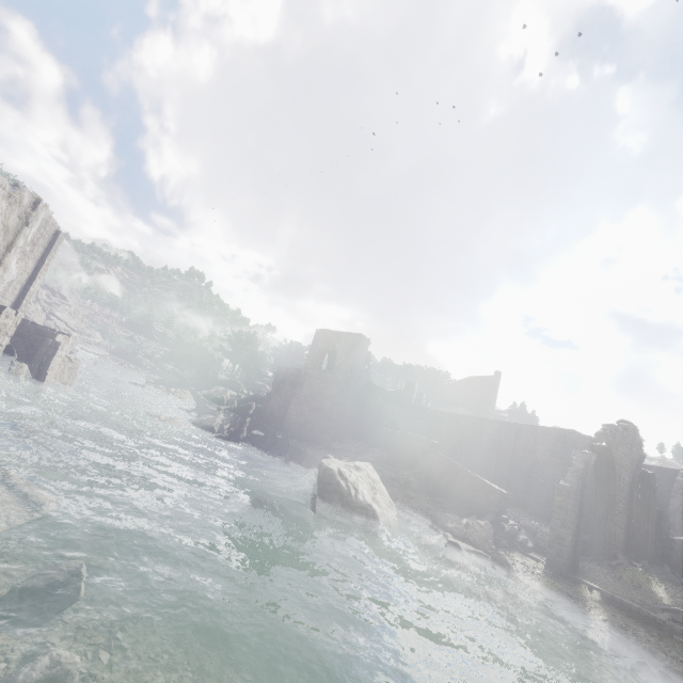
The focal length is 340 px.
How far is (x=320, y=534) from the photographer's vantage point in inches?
573

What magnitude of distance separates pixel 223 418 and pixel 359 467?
23146 mm

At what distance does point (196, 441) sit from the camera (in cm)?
2586

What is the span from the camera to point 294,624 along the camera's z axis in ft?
29.4

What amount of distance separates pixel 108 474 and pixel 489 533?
17131 millimetres

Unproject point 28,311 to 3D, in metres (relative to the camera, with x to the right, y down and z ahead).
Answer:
(-44.74, -4.34, 48.78)

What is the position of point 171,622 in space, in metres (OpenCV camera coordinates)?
(-3.61, 5.97, 7.25)

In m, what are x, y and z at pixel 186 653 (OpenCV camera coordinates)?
(-3.00, 6.03, 6.60)

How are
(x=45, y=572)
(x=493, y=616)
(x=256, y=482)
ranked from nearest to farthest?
(x=45, y=572) → (x=493, y=616) → (x=256, y=482)

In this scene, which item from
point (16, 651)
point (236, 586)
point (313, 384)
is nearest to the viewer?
point (16, 651)

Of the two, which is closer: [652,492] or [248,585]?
[248,585]

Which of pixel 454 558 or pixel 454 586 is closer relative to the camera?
pixel 454 586

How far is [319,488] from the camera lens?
15203mm

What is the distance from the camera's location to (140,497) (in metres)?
12.7

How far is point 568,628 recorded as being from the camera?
11.7m

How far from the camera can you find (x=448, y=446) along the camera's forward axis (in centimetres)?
3512

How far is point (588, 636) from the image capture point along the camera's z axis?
37.4ft

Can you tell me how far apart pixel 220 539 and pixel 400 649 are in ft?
21.9

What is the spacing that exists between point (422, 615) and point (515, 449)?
74.3 feet

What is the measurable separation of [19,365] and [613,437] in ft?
113

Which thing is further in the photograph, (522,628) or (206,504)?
(206,504)

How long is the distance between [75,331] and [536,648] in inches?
2927

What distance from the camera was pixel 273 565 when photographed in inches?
465
